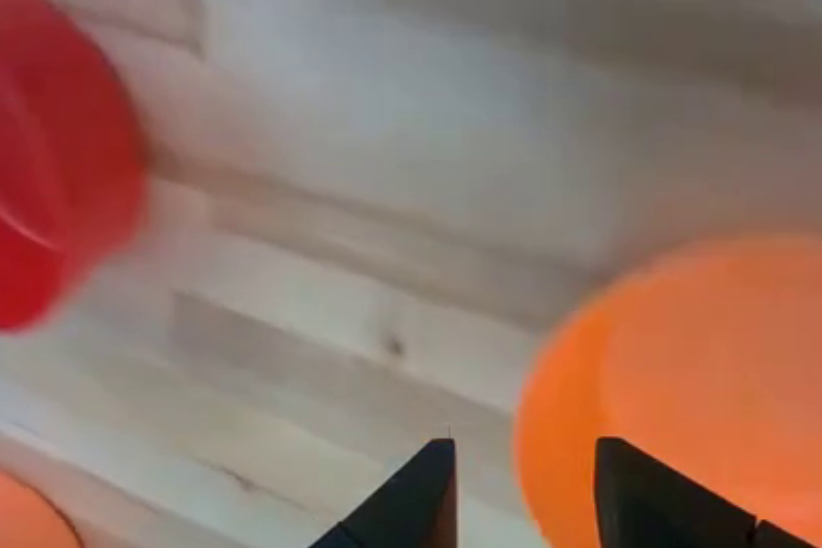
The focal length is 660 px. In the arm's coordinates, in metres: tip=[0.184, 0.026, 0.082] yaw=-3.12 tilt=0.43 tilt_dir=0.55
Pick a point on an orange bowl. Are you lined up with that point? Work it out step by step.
Orange bowl: at (814, 415)
Spot straight below the gripper: (638, 268)
Gap right in the picture: about 0.052 m
Gap up in the picture: about -0.035 m
Picture right, in the arm's axes = (cos(yaw), sin(yaw)) = (cos(-3.12), sin(-3.12)) = (-1.000, -0.022)
Picture up, in the arm's axes = (-sin(yaw), cos(yaw)) = (0.022, -1.000)
Move = gap right * picture right + gap up * picture up = 0.052 * (-1.000, -0.022) + (-0.035) * (0.022, -1.000) = (-0.053, 0.034) m
New position = tip + move = (0.184, 0.026) + (-0.053, 0.034) = (0.131, 0.060) m
Length of the move = sqrt((-0.053)^2 + 0.034^2) = 0.063 m
Lined up (within 0.02 m)? 0.063 >= 0.02, so no
